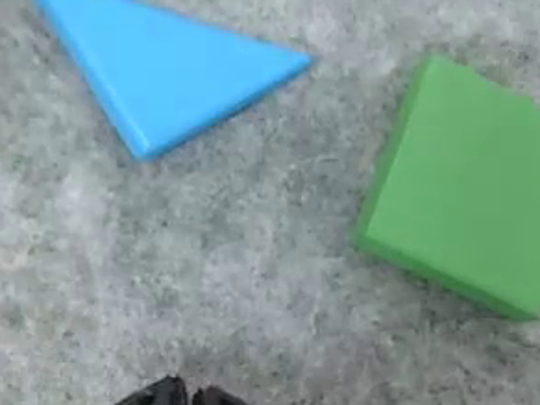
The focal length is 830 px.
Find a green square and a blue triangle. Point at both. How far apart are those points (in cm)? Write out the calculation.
Green square: at (478, 182), depth ≈ 14.3 cm
Blue triangle: at (161, 69), depth ≈ 13.6 cm
Offset across the image ≈ 5.6 cm
Depth offset = 14.3 − 13.6 = 0.7 cm
Straight-line distance = √(offset across the image² + depth offset²) = √(5.6² + 0.7²) = 5.6 cm
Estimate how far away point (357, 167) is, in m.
0.149
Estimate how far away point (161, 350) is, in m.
0.139
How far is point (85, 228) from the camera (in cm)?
13.8
